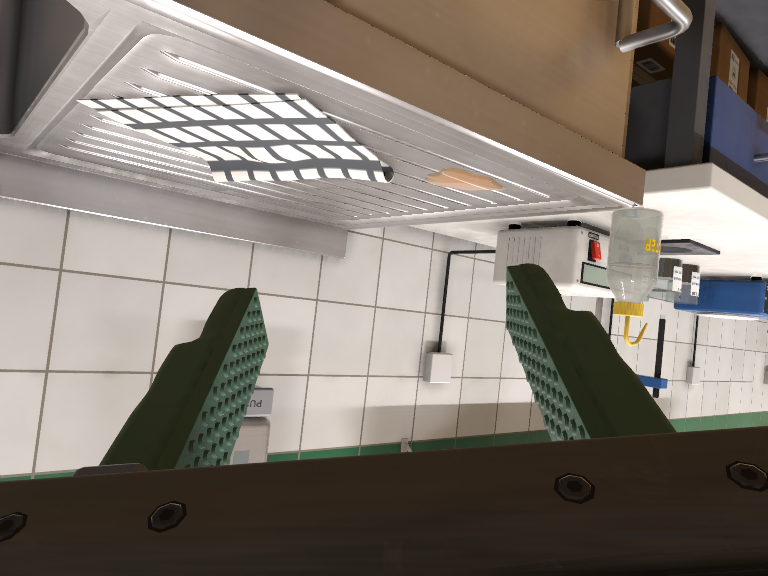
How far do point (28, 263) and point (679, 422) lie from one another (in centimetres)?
227.1

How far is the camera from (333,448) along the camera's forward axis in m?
1.155

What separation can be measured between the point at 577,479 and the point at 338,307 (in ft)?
3.567

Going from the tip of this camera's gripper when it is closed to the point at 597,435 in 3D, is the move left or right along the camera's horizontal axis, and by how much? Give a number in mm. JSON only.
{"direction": "right", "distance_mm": 36}

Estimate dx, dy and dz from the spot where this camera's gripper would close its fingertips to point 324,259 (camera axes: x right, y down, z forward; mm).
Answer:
(-120, -63, 959)

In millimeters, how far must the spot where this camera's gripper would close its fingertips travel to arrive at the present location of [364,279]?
1027

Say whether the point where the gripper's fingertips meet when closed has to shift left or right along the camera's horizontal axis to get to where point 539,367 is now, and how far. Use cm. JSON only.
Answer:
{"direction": "right", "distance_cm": 3.5}

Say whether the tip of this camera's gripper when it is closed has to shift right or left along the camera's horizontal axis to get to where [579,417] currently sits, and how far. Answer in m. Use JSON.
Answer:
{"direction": "right", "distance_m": 0.035}

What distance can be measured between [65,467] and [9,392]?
141mm

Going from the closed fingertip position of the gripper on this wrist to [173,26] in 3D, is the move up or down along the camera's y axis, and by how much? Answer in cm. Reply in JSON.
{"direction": "up", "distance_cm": 16.5}

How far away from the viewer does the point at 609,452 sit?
0.073m

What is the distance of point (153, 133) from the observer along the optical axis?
589mm

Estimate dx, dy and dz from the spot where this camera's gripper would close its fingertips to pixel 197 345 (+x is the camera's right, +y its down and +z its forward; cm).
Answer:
(-4.4, 0.8, -3.2)

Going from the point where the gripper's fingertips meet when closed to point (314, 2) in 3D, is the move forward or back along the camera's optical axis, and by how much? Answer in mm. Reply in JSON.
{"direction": "forward", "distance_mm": 210}

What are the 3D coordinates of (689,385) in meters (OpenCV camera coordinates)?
(1.238, 0.395, 2.264)

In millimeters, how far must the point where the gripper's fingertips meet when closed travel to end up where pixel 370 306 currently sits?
1040

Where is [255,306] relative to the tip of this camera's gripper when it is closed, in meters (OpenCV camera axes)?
(-0.036, 0.000, -0.007)

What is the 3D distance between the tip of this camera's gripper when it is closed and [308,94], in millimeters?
329

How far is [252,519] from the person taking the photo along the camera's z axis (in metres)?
0.068

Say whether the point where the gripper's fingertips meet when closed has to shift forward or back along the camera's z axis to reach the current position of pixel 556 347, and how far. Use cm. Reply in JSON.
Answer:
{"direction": "back", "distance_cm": 4.5}
